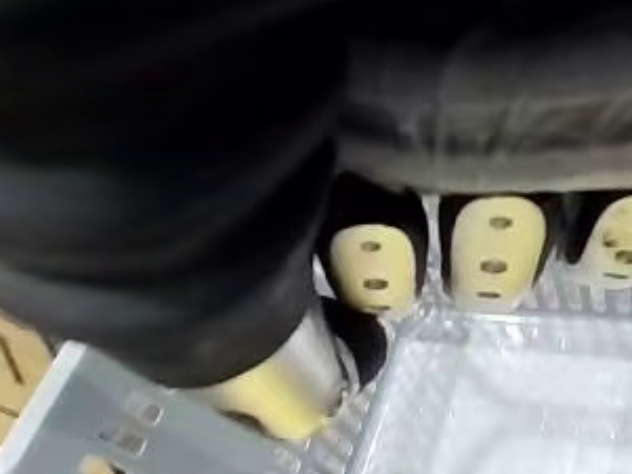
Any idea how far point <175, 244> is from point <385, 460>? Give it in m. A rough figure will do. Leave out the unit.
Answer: 0.34
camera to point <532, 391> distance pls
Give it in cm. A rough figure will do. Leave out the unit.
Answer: 36
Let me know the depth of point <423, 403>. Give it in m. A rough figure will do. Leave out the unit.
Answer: 0.38
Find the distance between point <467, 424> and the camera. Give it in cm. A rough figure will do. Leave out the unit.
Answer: 36
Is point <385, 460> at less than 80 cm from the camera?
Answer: Yes
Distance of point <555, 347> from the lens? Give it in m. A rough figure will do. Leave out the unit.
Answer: 0.37
